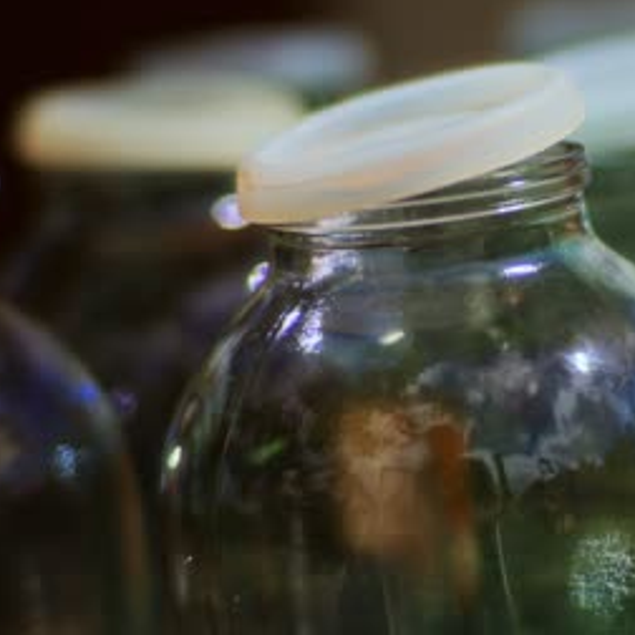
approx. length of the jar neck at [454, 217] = 0.082 metres.
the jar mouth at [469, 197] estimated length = 0.083 metres.
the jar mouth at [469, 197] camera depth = 0.664 metres.
